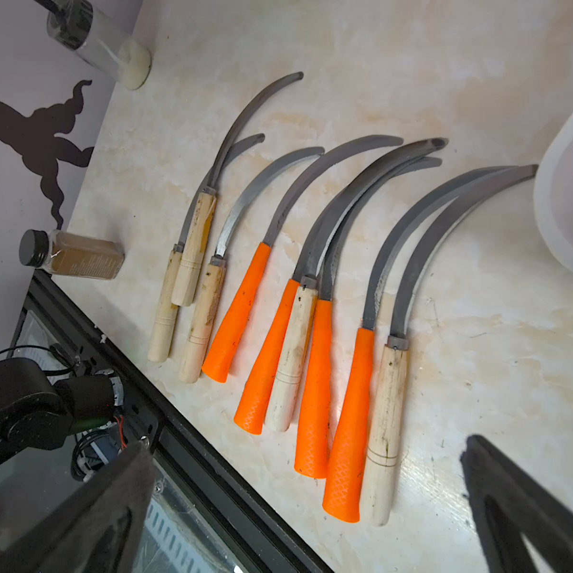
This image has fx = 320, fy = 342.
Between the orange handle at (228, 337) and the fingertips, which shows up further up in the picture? The orange handle at (228, 337) is further up in the picture.
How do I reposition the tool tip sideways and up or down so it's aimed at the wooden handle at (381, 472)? Move 5.7cm right and 15.8cm down.
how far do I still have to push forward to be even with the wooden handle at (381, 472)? About 10.4cm.
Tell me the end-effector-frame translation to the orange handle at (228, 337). It's 8.9cm left, 11.9cm down and 21.8cm forward in the gripper's frame.
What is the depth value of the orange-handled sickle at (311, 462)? Its depth is about 28.6cm.
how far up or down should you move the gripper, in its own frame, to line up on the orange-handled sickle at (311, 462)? The orange-handled sickle at (311, 462) is 17.7cm down.
